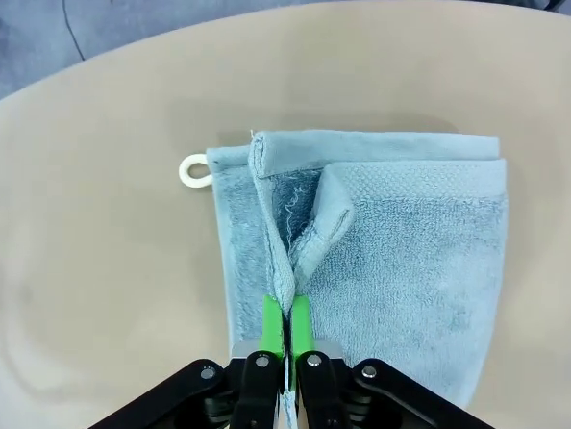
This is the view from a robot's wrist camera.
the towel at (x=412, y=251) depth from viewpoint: 17.7cm
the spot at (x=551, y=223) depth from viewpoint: 19.4cm
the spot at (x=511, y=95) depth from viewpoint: 18.7cm
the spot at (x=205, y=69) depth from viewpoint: 20.8cm
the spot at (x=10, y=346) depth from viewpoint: 27.4cm
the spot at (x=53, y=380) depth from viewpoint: 27.0cm
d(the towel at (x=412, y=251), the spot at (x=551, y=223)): 12.1cm
